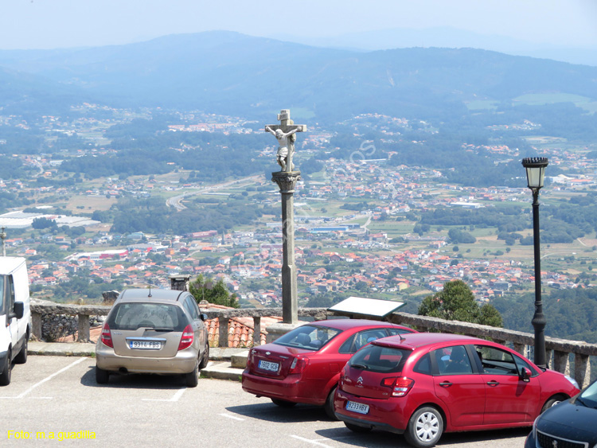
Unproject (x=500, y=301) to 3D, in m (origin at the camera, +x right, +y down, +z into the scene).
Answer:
(19.05, 7.37, 69.00)

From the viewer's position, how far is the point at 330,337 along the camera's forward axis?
9.84 m

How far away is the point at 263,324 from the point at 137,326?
9.82 metres

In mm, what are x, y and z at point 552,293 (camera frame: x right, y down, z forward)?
(26565, 7256, 76562)

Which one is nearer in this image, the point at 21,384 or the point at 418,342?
the point at 418,342

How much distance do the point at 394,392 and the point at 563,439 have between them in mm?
1940

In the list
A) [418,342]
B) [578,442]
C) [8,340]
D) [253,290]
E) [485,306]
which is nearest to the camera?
[578,442]

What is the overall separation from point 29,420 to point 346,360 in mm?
4021

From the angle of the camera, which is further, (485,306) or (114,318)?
(485,306)

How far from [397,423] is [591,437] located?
210 cm

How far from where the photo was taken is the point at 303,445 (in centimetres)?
820

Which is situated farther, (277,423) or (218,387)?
(218,387)

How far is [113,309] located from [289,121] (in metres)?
4.72

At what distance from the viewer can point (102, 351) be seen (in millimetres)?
10859

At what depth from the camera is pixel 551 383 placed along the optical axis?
935cm

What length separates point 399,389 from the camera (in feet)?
26.6

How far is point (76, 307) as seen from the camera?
14.2m

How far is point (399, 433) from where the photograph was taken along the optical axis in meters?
8.16

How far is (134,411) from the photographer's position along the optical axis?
953cm

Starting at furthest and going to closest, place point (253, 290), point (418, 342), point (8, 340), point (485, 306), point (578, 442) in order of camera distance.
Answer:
1. point (253, 290)
2. point (485, 306)
3. point (8, 340)
4. point (418, 342)
5. point (578, 442)

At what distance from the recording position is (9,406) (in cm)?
966

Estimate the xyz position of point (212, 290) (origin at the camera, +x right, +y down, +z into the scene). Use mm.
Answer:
(-3886, 3008, 32875)

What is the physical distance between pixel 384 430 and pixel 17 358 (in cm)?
726
